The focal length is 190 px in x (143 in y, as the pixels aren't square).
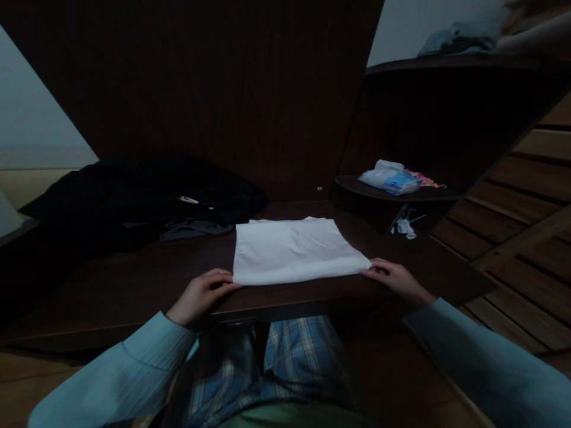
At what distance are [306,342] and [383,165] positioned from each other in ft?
2.092

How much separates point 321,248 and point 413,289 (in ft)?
0.587

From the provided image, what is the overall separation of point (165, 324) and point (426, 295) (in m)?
0.389

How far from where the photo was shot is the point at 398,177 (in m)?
0.491

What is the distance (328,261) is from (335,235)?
5.28 inches

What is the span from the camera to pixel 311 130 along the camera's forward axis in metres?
0.553

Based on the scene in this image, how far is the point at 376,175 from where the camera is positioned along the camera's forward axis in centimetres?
53.2

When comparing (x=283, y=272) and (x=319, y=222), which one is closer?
(x=283, y=272)

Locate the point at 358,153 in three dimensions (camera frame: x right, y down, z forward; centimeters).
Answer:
(23.9, -26.0, 60.0)

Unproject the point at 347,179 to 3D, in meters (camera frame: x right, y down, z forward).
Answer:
(0.201, -0.147, 0.594)

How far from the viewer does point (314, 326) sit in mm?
433

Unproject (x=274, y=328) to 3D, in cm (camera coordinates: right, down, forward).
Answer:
(-2.7, 40.0, 48.2)

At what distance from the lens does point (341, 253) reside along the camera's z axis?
378 millimetres

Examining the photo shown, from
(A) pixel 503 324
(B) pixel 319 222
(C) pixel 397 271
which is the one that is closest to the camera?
(C) pixel 397 271

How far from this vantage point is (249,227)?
488 millimetres

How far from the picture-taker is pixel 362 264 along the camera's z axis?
1.163 feet

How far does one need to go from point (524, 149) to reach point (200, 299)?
981 millimetres

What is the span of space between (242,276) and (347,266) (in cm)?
19.4

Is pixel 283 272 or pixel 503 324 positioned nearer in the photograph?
pixel 283 272

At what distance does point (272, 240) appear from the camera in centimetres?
44.4

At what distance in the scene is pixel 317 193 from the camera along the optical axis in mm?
679

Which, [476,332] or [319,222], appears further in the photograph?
[319,222]

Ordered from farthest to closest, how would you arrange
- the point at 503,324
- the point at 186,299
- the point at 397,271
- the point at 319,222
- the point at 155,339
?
the point at 503,324
the point at 319,222
the point at 397,271
the point at 186,299
the point at 155,339
